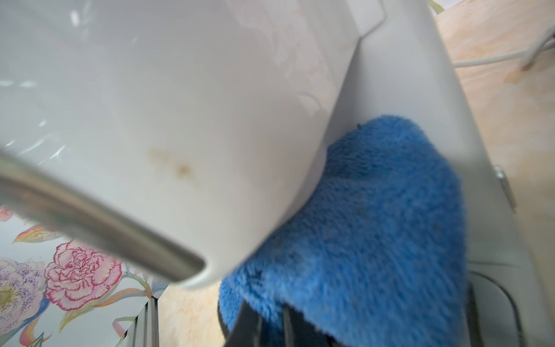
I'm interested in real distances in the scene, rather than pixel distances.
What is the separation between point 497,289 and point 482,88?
0.19 meters

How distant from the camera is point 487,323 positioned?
0.343ft

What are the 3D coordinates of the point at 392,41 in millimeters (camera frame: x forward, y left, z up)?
(74, -47, 45)

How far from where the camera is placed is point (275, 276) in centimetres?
6.4

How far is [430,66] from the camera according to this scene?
0.08m

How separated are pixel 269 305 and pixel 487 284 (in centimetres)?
13.7

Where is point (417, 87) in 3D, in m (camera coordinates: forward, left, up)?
(0.079, -0.060, 0.030)

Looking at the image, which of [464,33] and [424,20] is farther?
[464,33]

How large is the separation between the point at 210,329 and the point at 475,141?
32.1 cm

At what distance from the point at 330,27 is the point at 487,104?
223 mm

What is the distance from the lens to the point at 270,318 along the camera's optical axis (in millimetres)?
62

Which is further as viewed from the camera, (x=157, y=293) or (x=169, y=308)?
(x=157, y=293)

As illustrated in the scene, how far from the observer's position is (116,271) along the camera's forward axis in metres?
0.44

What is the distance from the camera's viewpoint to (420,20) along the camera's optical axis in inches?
2.79

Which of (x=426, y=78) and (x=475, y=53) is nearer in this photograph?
(x=426, y=78)

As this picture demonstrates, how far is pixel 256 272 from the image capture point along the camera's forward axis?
0.216 feet

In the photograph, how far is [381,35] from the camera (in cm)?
7.4
